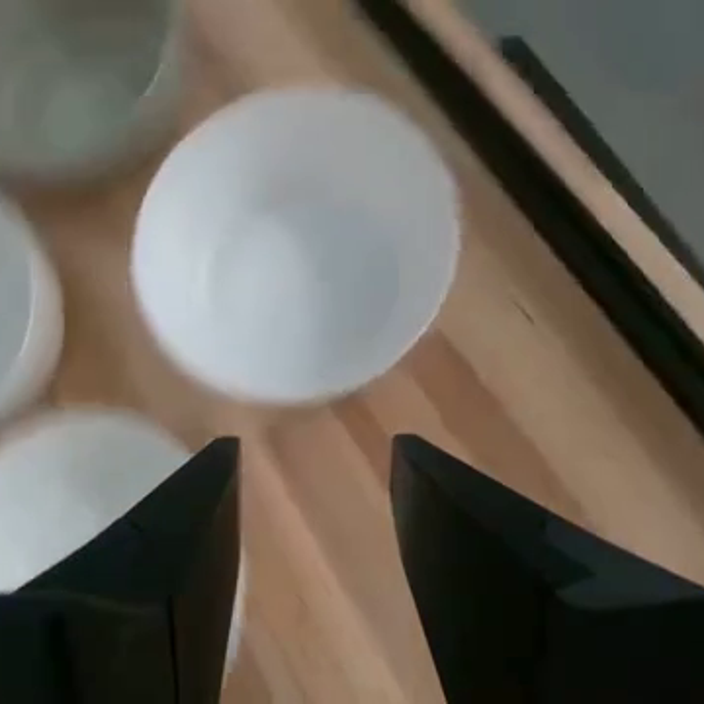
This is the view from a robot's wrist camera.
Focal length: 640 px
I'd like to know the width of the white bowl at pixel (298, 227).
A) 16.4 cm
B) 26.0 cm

A

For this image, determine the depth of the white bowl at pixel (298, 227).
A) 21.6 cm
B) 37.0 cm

B

